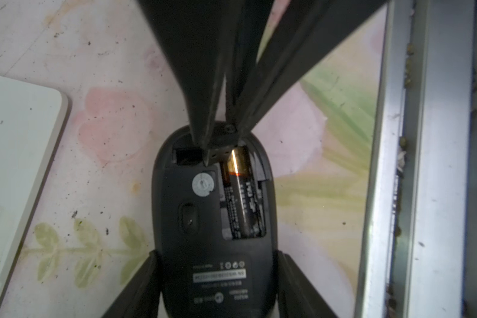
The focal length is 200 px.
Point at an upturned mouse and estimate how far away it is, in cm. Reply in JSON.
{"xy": [214, 226], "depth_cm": 9.1}
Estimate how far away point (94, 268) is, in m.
0.132
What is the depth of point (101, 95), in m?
0.154
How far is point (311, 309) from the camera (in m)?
0.064
